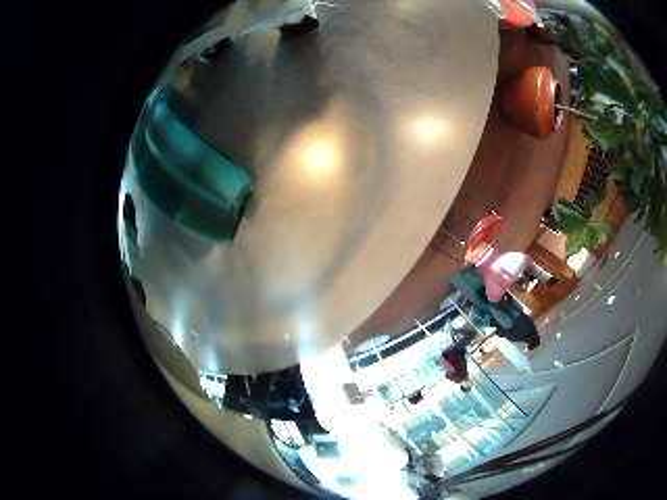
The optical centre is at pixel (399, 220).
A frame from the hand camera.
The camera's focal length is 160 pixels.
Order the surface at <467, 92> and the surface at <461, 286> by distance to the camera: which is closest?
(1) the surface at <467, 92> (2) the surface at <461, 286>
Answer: (1)
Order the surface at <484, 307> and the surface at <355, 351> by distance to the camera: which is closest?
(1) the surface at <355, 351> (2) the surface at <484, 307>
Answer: (2)
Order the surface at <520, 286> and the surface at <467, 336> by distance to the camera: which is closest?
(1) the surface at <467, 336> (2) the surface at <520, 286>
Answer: (1)
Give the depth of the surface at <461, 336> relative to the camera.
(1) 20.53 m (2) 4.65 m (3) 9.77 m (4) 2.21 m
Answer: (4)
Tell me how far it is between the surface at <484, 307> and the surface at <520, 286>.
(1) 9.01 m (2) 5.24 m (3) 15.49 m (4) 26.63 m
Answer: (2)
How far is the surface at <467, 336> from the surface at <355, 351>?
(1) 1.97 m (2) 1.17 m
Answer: (1)
